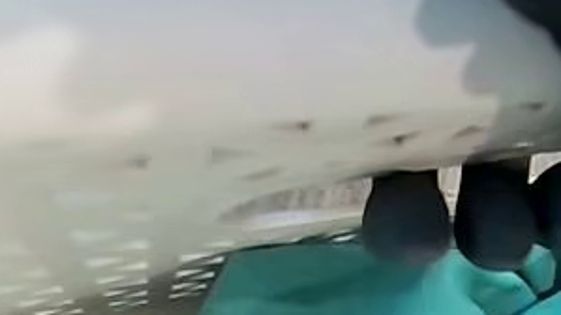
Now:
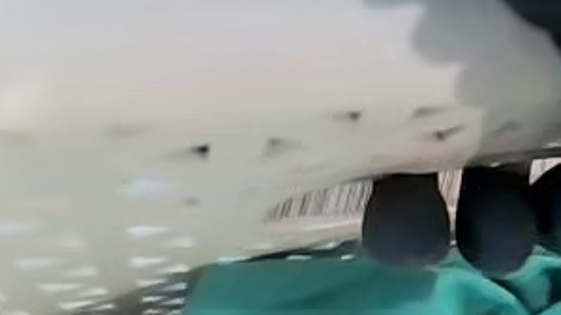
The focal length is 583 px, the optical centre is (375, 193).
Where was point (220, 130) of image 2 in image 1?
moved
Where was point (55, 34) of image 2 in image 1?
out of view
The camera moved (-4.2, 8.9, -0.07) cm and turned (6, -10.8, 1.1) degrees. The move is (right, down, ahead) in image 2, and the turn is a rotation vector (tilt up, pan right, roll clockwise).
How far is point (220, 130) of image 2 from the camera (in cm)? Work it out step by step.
In image 1: it moved, so can't triangulate
Depth ≈ 6.3 cm
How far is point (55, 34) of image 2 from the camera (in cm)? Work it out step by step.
In image 1: out of view, so can't triangulate
Depth ≈ 5.0 cm
